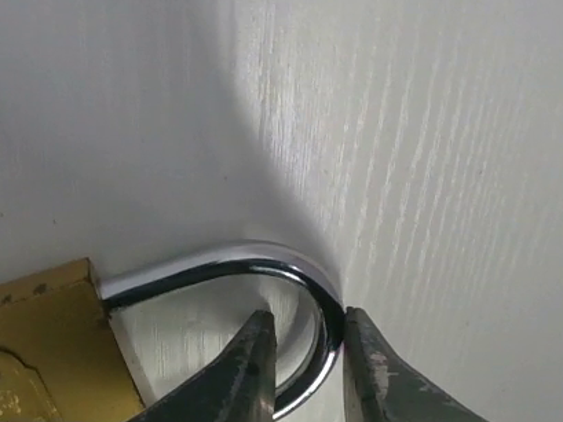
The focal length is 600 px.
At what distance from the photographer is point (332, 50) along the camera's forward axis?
123 mm

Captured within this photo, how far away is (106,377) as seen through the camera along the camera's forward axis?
0.422 ft

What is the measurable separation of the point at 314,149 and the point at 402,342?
0.066 meters

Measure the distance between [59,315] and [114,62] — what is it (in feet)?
0.166

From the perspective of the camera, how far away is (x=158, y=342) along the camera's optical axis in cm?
14.0

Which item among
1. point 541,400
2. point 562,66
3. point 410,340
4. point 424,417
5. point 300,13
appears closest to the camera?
point 424,417

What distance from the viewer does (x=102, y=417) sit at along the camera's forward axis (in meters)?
0.132

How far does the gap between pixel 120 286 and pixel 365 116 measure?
0.213 ft

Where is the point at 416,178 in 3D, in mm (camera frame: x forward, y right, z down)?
(142, 32, -8)

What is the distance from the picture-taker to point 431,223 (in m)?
0.149

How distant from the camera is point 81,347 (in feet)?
0.408

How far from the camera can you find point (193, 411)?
0.085 m

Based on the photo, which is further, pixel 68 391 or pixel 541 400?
pixel 541 400

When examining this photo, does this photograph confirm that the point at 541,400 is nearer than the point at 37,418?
No

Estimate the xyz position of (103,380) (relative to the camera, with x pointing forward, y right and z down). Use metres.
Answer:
(0.129, -0.038, 0.037)

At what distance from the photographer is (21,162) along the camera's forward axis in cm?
11.5

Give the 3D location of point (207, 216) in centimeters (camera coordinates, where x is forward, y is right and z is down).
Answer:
(13.0, -1.6, 0.1)

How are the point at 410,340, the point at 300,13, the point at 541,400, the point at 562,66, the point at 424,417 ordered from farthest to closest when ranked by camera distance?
the point at 541,400, the point at 410,340, the point at 562,66, the point at 300,13, the point at 424,417

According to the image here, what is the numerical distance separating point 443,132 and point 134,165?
70mm

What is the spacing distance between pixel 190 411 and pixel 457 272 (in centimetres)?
9.6

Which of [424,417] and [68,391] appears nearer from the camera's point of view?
[424,417]

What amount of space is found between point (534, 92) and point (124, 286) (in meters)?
0.106

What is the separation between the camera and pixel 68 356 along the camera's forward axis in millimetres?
124
